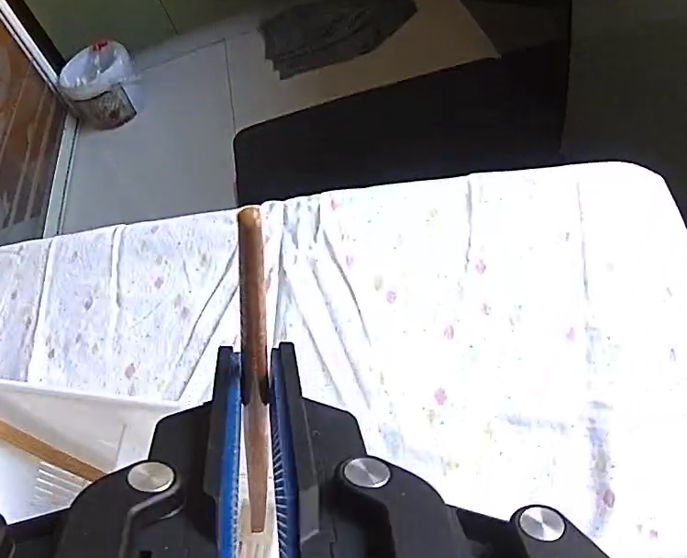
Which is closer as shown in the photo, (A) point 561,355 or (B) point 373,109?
(A) point 561,355

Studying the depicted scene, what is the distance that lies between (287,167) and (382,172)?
0.814 ft

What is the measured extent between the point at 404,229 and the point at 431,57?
1265 mm

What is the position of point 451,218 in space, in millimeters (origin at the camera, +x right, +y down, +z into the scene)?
(73, -39, 376)

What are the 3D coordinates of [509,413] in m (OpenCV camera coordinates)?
(0.095, 0.075, 0.303)

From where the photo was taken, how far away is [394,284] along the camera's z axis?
35.9cm

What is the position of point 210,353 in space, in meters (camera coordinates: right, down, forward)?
(-0.085, 0.049, 0.357)

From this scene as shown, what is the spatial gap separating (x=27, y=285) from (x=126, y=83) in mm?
1347

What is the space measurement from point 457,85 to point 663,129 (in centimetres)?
77.2

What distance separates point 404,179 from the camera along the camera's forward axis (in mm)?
1282

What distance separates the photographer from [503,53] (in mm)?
1343

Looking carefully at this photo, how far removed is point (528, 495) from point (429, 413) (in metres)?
0.075

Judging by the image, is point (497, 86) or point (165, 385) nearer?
point (165, 385)

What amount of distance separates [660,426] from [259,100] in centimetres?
146.8

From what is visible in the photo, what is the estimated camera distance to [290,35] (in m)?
1.673

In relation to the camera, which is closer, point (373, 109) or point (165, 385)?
point (165, 385)

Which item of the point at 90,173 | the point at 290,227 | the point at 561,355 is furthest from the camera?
the point at 90,173

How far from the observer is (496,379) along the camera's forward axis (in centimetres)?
31.5

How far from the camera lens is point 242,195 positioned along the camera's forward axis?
4.507ft

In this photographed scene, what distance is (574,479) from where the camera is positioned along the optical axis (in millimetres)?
276

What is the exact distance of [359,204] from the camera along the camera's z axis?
0.398 meters

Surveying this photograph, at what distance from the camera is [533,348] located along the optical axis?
1.047ft

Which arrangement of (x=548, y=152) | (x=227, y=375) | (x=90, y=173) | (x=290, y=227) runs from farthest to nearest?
(x=90, y=173), (x=548, y=152), (x=290, y=227), (x=227, y=375)
